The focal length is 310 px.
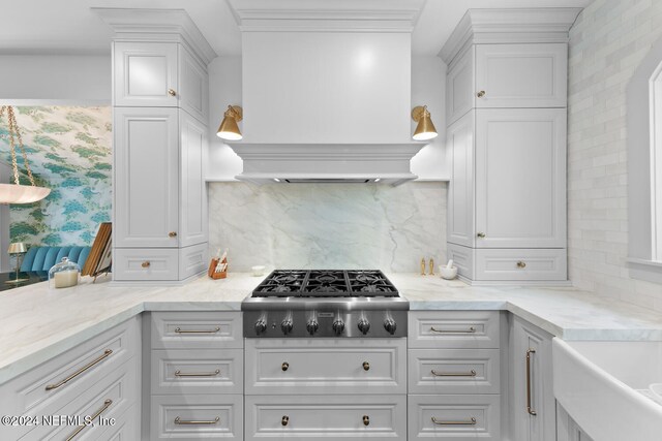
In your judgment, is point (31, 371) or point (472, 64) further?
point (472, 64)

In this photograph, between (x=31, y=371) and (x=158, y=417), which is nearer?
(x=31, y=371)

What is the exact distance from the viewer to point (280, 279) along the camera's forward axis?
2.07 meters

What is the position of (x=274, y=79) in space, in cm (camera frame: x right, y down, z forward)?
(-35, -87, 191)

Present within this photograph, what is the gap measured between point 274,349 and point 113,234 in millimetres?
1241

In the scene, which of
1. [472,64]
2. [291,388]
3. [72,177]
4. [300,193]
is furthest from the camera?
[72,177]

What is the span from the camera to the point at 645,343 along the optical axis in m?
1.25

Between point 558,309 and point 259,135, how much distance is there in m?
1.84

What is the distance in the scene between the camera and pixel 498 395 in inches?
65.4

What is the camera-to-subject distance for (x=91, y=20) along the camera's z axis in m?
1.94

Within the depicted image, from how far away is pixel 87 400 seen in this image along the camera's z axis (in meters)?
1.29

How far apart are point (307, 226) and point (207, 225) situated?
0.76 m

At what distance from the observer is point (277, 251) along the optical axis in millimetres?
2410

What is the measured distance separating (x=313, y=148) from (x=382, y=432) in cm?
164

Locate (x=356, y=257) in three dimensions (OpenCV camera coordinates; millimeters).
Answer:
(196, 288, 2408)

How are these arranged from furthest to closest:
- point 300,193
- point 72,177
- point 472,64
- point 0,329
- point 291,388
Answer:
point 72,177, point 300,193, point 472,64, point 291,388, point 0,329

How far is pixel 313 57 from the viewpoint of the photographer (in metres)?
1.91

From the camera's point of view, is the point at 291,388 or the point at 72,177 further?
the point at 72,177

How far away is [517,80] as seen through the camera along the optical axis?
76.7 inches

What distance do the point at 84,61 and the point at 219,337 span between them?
2.28 m

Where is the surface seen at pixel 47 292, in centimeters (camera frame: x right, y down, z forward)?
(-168, 43, 184)

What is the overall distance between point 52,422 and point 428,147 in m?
2.51

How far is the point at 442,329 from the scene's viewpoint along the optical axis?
167 centimetres
